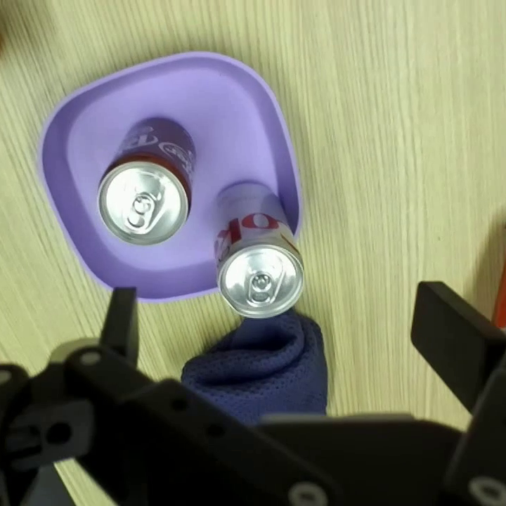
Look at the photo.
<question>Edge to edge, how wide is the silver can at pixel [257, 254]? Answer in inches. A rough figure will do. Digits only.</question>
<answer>2</answer>
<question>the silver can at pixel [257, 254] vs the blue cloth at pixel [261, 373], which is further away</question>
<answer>blue cloth</answer>
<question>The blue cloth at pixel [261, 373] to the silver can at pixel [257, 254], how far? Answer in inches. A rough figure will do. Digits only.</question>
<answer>6</answer>
